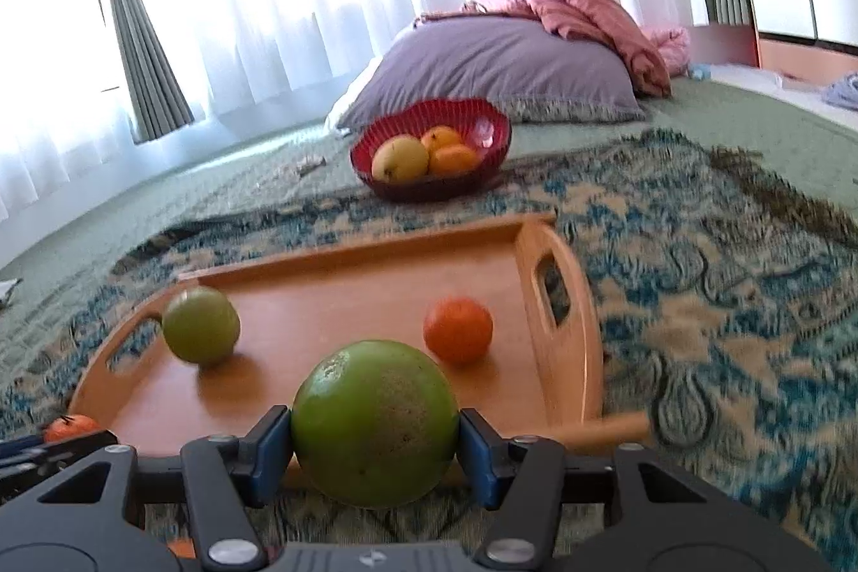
How far from the camera would you say the big green fruit at (374, 421) is? -> ~11.9 cm
To pick up the big green fruit at (374, 421), how wide is it across? -> ~4.6 cm
